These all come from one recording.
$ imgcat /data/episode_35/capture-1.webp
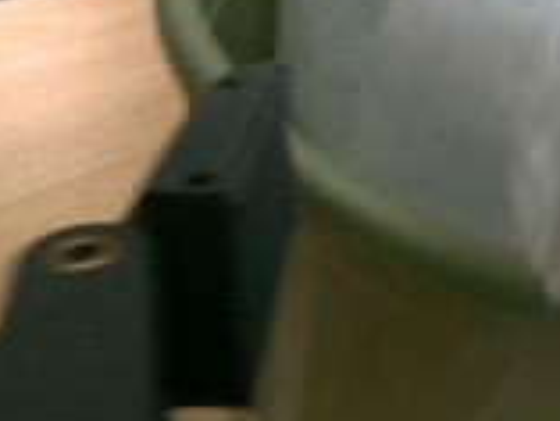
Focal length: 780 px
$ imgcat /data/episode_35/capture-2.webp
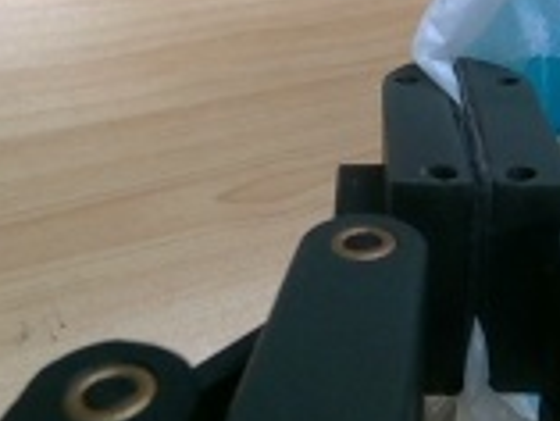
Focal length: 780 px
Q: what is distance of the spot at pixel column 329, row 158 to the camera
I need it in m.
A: Looks like 0.334 m.
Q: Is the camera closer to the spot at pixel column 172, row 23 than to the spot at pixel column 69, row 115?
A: no
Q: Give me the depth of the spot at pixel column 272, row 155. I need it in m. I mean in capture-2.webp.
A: That's 0.327 m.
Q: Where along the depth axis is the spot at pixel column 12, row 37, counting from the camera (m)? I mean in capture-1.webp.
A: 0.480 m.
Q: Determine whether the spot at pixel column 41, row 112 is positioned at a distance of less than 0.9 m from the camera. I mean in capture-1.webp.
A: yes
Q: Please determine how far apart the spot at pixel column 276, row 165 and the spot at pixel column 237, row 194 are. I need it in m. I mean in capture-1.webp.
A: Around 0.019 m, point to point.
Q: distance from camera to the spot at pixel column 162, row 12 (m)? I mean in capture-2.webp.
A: Close to 0.357 m.
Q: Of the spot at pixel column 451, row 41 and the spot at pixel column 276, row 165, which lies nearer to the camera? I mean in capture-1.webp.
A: The spot at pixel column 276, row 165 is closer.
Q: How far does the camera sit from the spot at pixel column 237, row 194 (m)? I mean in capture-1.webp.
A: Roughly 0.084 m from the viewpoint.
